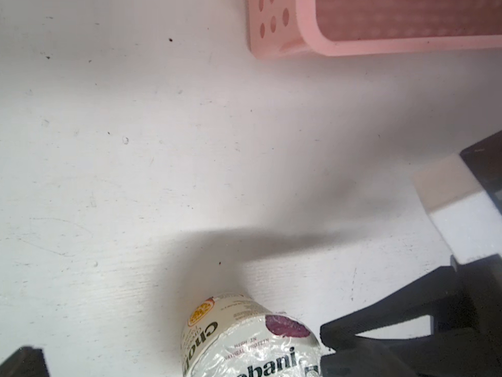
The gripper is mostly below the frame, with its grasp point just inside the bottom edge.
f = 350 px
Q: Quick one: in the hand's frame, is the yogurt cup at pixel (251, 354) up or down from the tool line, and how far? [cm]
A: down by 8.2 cm
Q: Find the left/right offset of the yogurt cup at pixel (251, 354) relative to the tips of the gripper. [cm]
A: right by 2.6 cm
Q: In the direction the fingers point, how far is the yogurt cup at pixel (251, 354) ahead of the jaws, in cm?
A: 6.1 cm
